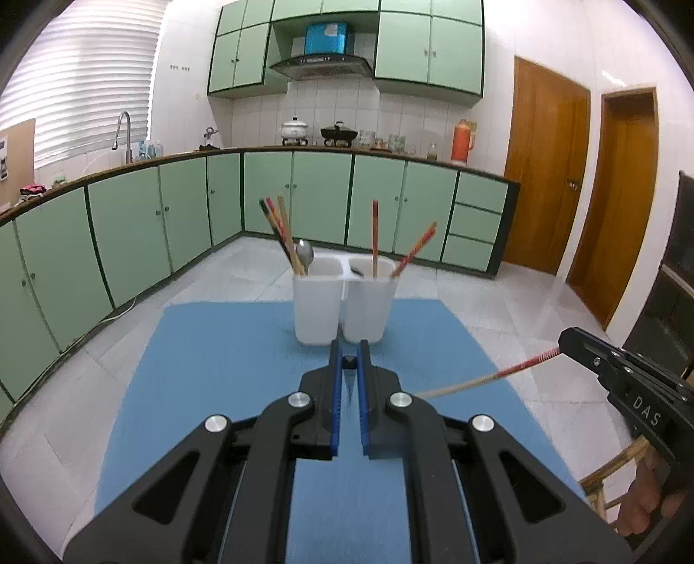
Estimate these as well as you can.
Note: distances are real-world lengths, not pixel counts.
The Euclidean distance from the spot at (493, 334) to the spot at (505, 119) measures 1.85 m.
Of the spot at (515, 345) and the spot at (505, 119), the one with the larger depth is the spot at (505, 119).
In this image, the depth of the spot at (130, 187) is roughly 0.97 m.
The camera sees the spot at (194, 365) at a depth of 0.33 m.
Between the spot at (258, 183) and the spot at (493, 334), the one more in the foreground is the spot at (493, 334).
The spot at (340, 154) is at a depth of 1.73 m.
